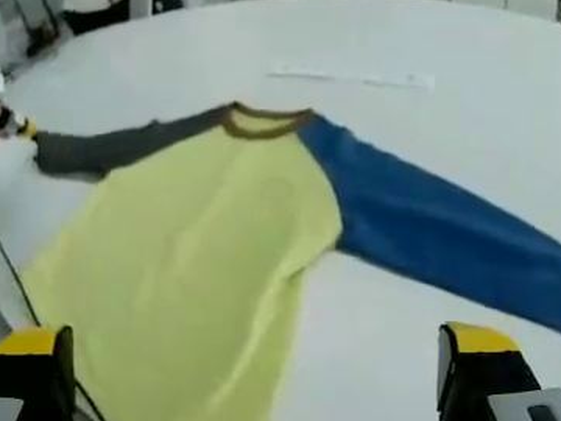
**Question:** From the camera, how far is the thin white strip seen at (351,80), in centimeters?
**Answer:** About 51.0 centimeters.

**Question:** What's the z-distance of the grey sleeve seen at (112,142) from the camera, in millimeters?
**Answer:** 506 millimeters from the camera.

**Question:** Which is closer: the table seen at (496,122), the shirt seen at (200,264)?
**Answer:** That would be the shirt.

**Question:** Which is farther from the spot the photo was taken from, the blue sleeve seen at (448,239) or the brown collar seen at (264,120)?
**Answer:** That's the brown collar.

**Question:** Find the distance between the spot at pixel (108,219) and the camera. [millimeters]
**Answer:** Roughly 381 millimeters from the viewpoint.

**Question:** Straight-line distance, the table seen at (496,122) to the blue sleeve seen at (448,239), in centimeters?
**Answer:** 22.8 centimeters

